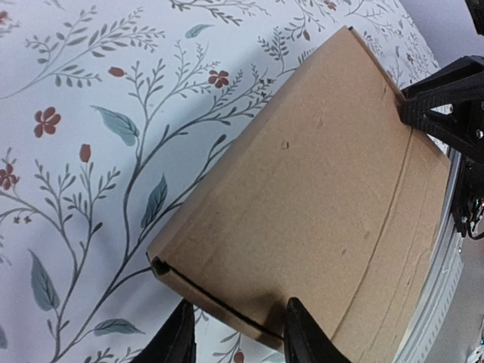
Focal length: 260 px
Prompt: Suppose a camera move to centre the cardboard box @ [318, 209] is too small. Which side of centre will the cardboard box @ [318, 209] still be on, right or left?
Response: right

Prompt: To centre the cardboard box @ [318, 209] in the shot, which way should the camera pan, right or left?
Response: right

